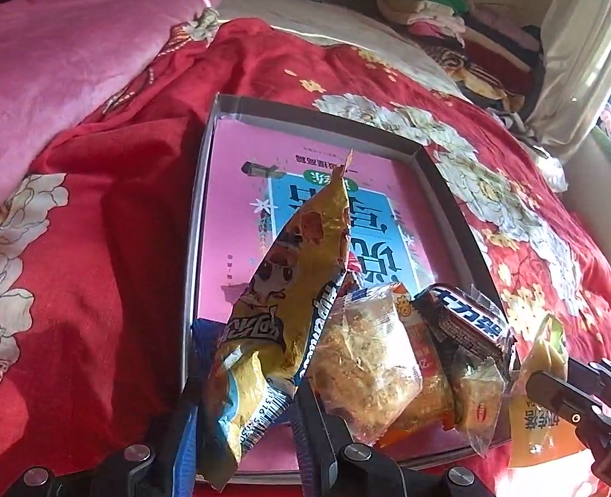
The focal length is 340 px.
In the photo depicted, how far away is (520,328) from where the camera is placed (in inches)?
10.61

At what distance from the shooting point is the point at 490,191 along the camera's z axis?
0.418 meters

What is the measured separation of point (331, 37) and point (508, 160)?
0.547 meters

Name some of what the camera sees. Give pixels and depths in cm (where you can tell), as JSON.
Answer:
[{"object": "clear-wrapped cake", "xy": [369, 362]}, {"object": "grey tray", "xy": [196, 229]}, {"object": "dark chocolate bar", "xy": [470, 318], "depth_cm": 17.8}, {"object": "long yellow snack packet", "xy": [296, 290], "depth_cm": 10.8}]

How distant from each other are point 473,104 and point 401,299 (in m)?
0.742

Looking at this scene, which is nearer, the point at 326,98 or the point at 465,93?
the point at 326,98

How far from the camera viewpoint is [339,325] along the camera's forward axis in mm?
142

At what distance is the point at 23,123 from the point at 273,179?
0.665 ft

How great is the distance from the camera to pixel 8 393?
0.376 feet

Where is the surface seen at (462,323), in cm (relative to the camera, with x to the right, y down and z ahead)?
(9.0, 3.9, 17.7)

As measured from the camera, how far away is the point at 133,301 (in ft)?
0.572

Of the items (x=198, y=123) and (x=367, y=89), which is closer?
(x=198, y=123)

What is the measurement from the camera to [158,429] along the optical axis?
8.0cm

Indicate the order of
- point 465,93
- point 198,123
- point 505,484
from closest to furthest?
point 505,484 → point 198,123 → point 465,93

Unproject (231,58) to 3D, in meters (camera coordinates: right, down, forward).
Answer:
(-0.093, -0.272, 0.426)

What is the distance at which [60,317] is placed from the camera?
154 mm

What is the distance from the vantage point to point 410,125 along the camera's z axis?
467 mm

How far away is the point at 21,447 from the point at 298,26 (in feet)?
3.234
